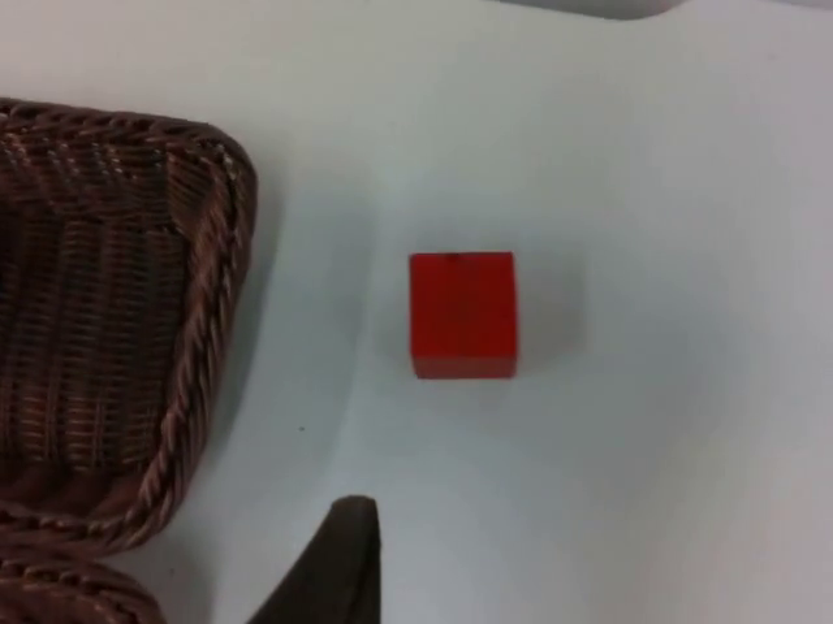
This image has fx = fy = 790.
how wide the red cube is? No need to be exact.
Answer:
For the red cube, the width is 5 centimetres.
